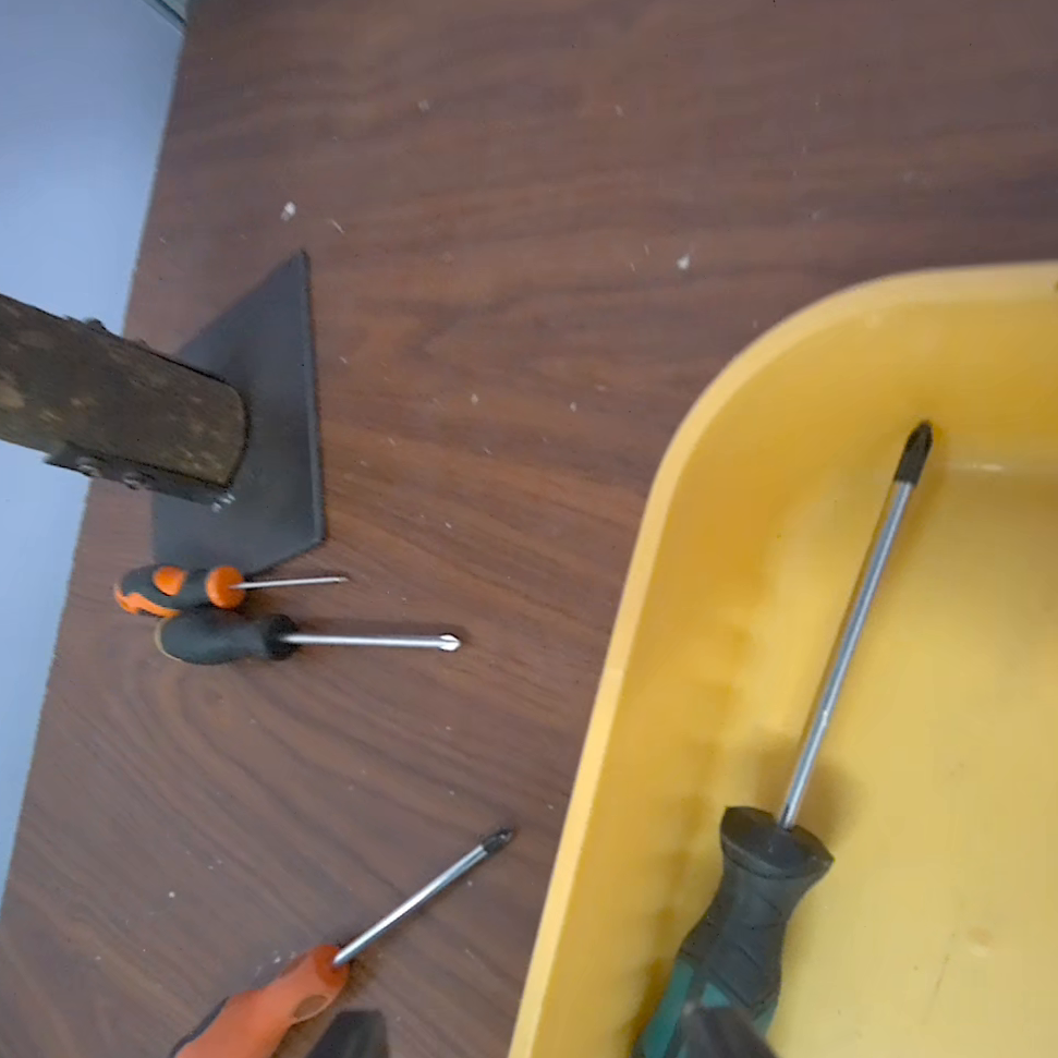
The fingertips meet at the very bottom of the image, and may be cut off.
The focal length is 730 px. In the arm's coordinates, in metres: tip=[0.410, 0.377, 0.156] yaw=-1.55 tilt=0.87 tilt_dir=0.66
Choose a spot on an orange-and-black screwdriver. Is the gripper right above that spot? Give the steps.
Orange-and-black screwdriver: at (162, 590)
Where the gripper would land: (761, 934)
Offset right in the image ≈ -0.288 m
Offset up in the image ≈ 0.124 m
Image right, in the arm's axes = (cos(yaw), sin(yaw)) = (cos(-1.55), sin(-1.55)) = (0.021, -1.000)
Image up, in the arm's axes = (-sin(yaw), cos(yaw)) = (1.000, 0.021)
Move = offset right · image right + offset up · image up = -0.288 · (0.021, -1.000) + 0.124 · (1.000, 0.021) = (0.118, 0.291) m
Goal = tip + move = (0.410, 0.377) + (0.118, 0.291) = (0.528, 0.668) m
Length of the move = √(0.118² + 0.291²) = 0.314 m
Lined up (within 0.02 m)? 0.314 ≥ 0.02, so no
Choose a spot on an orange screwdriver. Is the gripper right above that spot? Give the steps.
Orange screwdriver: at (235, 1038)
Where the gripper would land: (761, 934)
Offset right in the image ≈ -0.217 m
Offset up in the image ≈ -0.060 m
Image right, in the arm's axes = (cos(yaw), sin(yaw)) = (cos(-1.55), sin(-1.55)) = (0.021, -1.000)
Image up, in the arm's axes = (-sin(yaw), cos(yaw)) = (1.000, 0.021)
Move = offset right · image right + offset up · image up = -0.217 · (0.021, -1.000) + (-0.060) · (1.000, 0.021) = (-0.065, 0.216) m
Goal = tip + move = (0.410, 0.377) + (-0.065, 0.216) = (0.345, 0.593) m
Length of the move = √((-0.065)² + 0.216²) = 0.226 m
Lined up (within 0.02 m)? 0.226 ≥ 0.02, so no
